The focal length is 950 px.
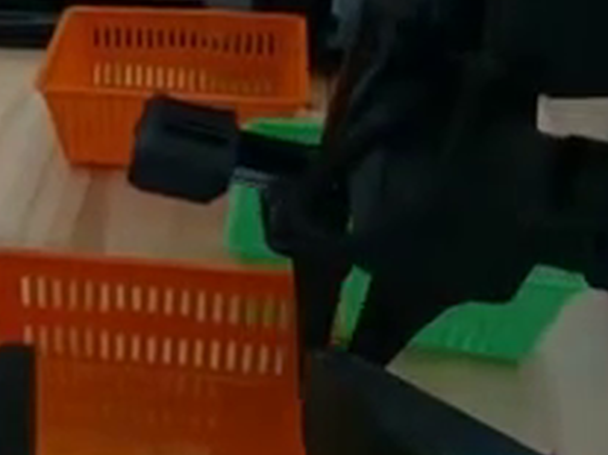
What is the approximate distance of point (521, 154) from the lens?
0.26 m

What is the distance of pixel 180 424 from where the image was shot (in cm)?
39.7

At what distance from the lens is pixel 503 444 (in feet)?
0.28

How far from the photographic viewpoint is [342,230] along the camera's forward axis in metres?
0.30

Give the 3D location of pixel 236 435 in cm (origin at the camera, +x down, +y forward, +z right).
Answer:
(8.6, 39.6, -2.9)

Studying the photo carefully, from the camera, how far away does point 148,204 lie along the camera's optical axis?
0.53m

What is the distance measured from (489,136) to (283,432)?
18.8cm

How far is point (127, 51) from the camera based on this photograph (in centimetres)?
60.3

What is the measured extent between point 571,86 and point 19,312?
0.852ft

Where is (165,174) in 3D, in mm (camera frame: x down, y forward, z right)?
(-17, 303, -44)

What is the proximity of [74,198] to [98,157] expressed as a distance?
3.4 centimetres

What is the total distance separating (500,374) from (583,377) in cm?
3.6

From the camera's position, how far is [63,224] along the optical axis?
0.50 metres

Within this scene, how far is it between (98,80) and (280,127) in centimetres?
16.0

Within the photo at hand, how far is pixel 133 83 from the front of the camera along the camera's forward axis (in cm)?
60.7

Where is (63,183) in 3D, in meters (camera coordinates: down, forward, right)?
(-0.025, 0.534, -0.138)

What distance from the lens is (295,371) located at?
0.42 metres
